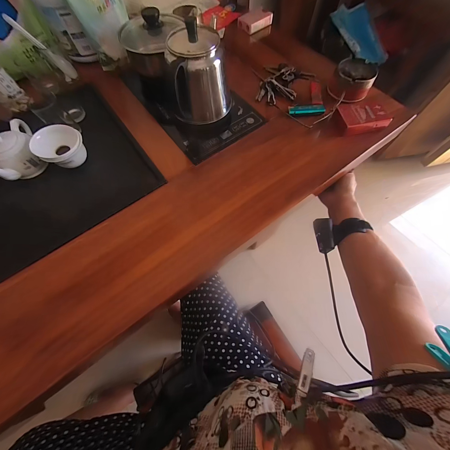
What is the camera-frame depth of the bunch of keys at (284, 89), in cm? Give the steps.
Opposite edges: (260, 78), (314, 78)
Physical span parallel to the image plane ≈ 12.6 cm
Apparent span = 314 - 260 = 54 px
Focal length ≈ 200 px
Distance from the camera = focal length · physical span / apparent span = 200 · 12.6 / 54 = 46.7 cm
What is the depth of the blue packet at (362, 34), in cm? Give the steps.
Opposite edges: (343, 4), (369, 62)
Physical span parallel to the image plane ≈ 23.2 cm
Apparent span = √((369 - 343)² + (62 - 4)²) = 64 px
Distance from the camera = focal length · physical span / apparent span = 200 · 23.2 / 64 = 72.5 cm
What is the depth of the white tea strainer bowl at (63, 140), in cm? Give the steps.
Opposite edges: (29, 146), (85, 146)
Physical span parallel to the image plane ≈ 11.0 cm
Apparent span = 85 - 29 = 56 px
Distance from the camera = focal length · physical span / apparent span = 200 · 11.0 / 56 = 39.3 cm
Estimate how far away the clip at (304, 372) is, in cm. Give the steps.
Opposite edges: (310, 349), (301, 396)
Physical span parallel to the image plane ≈ 5.6 cm
Apparent span = √((310 - 301)² + (396 - 349)²) = 48 px
Distance from the camera = focal length · physical span / apparent span = 200 · 5.6 / 48 = 23.3 cm
